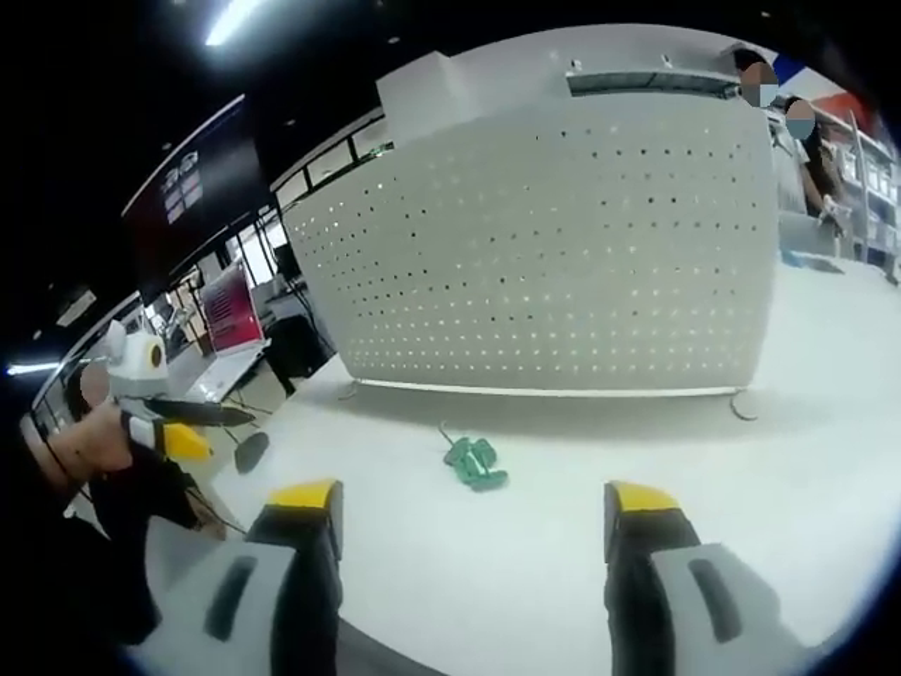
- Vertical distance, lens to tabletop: 29.1 cm
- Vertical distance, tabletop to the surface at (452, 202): 28.7 cm
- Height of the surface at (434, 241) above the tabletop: 24.5 cm
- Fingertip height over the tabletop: 18.1 cm
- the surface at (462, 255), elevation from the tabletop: 22.0 cm
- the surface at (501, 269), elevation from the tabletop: 19.6 cm
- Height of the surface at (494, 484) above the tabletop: 0.0 cm
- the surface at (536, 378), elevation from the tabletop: 3.2 cm
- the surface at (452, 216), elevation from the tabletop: 27.0 cm
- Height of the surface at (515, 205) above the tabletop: 26.7 cm
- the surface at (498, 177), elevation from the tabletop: 30.2 cm
